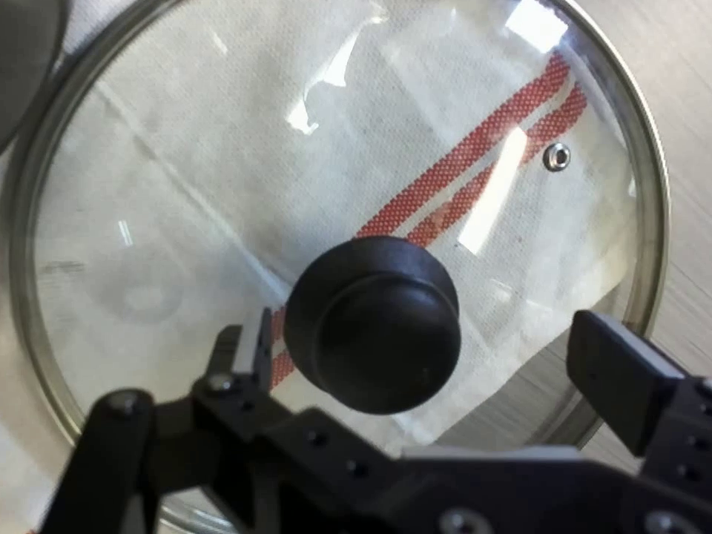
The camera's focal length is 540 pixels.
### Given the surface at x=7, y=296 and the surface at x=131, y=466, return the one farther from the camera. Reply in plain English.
Measured from the camera, the farther of the surface at x=7, y=296 and the surface at x=131, y=466 is the surface at x=7, y=296.

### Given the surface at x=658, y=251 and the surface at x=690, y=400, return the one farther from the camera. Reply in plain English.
Measured from the camera, the farther of the surface at x=658, y=251 and the surface at x=690, y=400 is the surface at x=658, y=251.

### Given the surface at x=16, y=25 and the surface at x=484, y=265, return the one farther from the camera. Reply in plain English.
Measured from the camera, the farther of the surface at x=16, y=25 and the surface at x=484, y=265 is the surface at x=484, y=265.

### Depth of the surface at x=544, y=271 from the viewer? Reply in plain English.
The camera's distance to the surface at x=544, y=271 comes out to 0.228 metres.

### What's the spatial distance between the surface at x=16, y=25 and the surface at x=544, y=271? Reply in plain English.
Going straight from the surface at x=16, y=25 to the surface at x=544, y=271 covers 0.197 metres.

